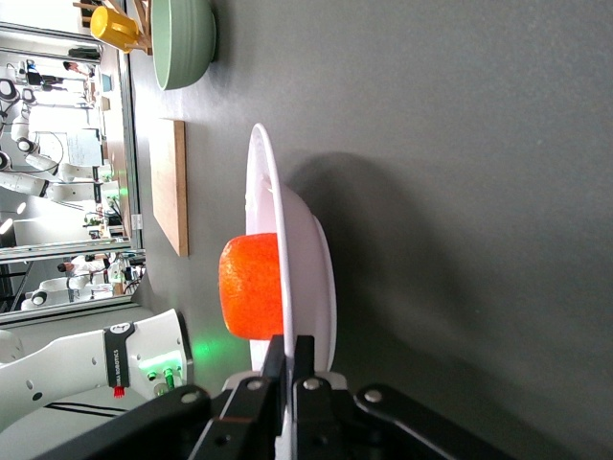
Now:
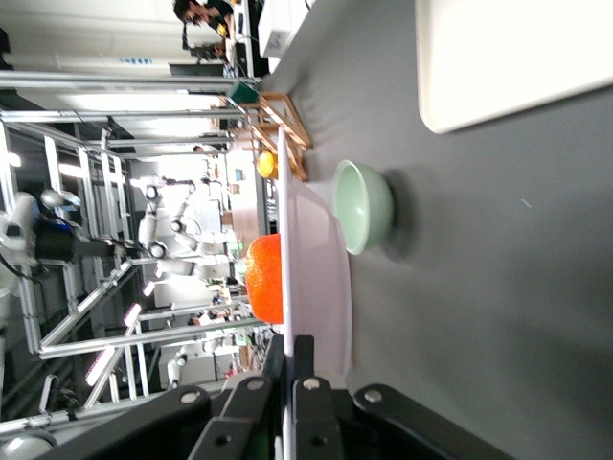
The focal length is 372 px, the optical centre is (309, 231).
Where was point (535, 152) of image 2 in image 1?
out of view
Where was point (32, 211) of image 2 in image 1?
out of view
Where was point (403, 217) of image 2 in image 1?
[222, 40]
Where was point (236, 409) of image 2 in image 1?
on the gripper
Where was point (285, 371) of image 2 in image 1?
on the gripper
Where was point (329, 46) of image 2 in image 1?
out of view
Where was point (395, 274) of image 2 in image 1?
[215, 120]
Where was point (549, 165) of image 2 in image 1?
out of view
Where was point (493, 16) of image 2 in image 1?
out of view
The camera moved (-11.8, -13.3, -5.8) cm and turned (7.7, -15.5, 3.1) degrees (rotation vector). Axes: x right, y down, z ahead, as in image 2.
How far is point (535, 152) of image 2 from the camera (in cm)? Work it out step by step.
In image 1: out of view, so can't triangulate
Estimated depth ≈ 29.3 cm
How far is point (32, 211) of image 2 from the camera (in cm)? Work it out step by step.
In image 1: out of view, so can't triangulate
Estimated depth ≈ 61.8 cm
